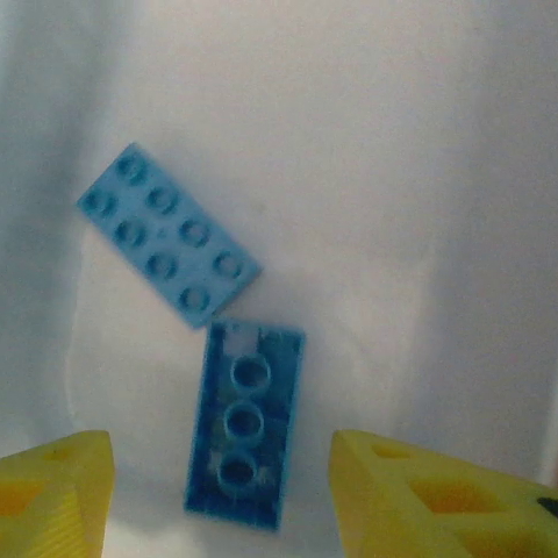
(1) The light blue plate @ 169,235 is where the white tray @ 421,173 has to end up. Which way does it move, left or right?
Solution: left
(2) To place the white tray @ 421,173 at the upside-down blue brick @ 245,423, which direction across the image would it travel, left or right?
Solution: left
(3) Determine whether a 70 mm forward translation of the gripper moves the fingertips beyond the point level with the upside-down blue brick @ 245,423. (yes/no)
Solution: yes
(4) Which vertical direction in the frame gets the upside-down blue brick @ 245,423 over to the white tray @ 421,173?
Solution: up
